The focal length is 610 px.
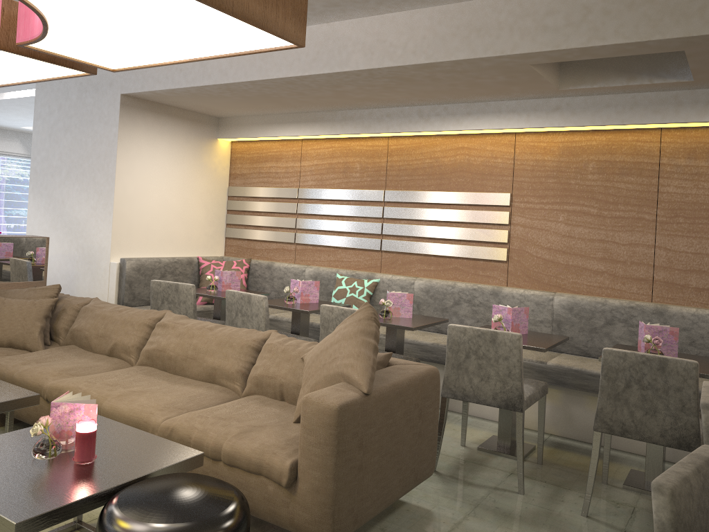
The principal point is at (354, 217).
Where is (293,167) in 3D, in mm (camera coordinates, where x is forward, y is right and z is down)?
(5617, -562, -463)

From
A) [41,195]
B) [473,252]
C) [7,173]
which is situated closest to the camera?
[473,252]

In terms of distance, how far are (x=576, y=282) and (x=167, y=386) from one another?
2.77 metres

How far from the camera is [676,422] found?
2559 millimetres

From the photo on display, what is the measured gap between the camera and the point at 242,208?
5.91 metres

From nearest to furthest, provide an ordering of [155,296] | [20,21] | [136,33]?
[136,33], [20,21], [155,296]

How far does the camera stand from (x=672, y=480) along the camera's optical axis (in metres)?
1.24

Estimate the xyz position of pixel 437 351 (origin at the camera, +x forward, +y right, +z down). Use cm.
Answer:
(415, 56, 91)

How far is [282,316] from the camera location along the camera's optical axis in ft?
16.2

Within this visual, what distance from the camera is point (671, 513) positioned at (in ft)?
3.93

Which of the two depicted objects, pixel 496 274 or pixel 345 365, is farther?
pixel 496 274

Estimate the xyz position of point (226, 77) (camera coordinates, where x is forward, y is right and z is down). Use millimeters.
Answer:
(4331, -904, -994)

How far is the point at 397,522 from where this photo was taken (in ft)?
8.43

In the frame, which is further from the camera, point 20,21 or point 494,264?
point 494,264

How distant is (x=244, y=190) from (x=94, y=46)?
3.42 meters

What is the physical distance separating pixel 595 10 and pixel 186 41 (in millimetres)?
1963

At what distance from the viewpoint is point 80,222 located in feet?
17.0

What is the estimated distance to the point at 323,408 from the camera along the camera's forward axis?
6.96 feet

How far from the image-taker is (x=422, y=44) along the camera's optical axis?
351cm

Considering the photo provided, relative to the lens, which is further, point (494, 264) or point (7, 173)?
point (7, 173)

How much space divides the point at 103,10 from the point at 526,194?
3219mm

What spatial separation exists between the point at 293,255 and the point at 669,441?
3.59 metres

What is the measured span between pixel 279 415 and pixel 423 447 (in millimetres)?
633
